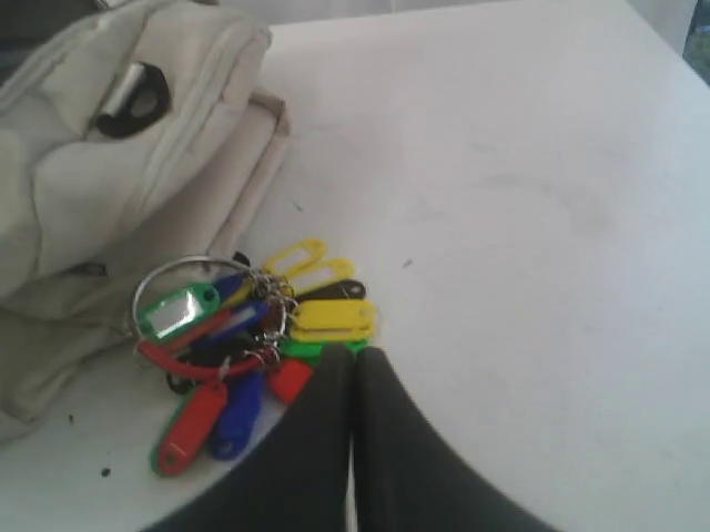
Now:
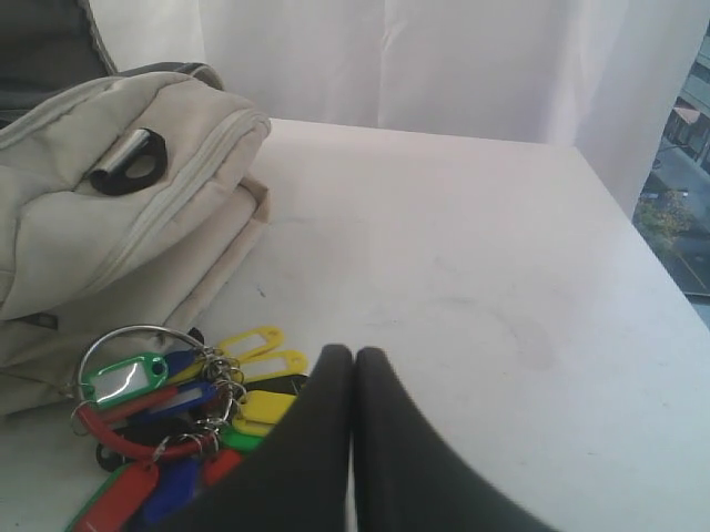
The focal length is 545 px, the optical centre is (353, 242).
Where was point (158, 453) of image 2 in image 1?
[223, 373]
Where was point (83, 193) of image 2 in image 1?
[92, 140]
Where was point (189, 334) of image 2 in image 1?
[233, 258]
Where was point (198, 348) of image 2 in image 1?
[244, 271]
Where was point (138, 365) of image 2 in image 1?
[189, 295]
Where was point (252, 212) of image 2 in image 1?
[273, 128]
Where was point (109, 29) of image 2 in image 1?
out of view
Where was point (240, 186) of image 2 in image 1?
[253, 104]
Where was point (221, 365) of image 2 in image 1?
[269, 283]
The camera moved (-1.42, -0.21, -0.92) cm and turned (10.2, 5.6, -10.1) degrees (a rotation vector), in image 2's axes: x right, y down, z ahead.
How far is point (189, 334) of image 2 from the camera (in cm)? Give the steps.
Match in image 1: (233, 258)
Lens distortion: small
With the camera's turn undone = (233, 258) rotated by (-10.2, -5.6, 10.1) degrees = (163, 331)
Shift in x = 163 - 189 = -26 px
Pixels from centre = 163 - 353 = -190 px
Depth = (focal length × move right - pixels from centre × move ahead) / shift = (545 × (-1.42) - (-190) × (-0.92)) / (-26) = (-773.9 - 174.8) / (-26) = -948.7 / (-26) = 36.5 cm
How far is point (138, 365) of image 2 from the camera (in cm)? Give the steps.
Match in image 1: (189, 295)
Lens distortion: small
With the camera's turn undone = (189, 295) rotated by (-10.2, -5.6, 10.1) degrees = (107, 362)
Shift in x = 107 - 138 = -31 px
Pixels from centre = 107 - 353 = -246 px
Depth = (focal length × move right - pixels from centre × move ahead) / shift = (545 × (-1.42) - (-246) × (-0.92)) / (-31) = (-773.9 - 226.32) / (-31) = -1000.22 / (-31) = 32.3 cm
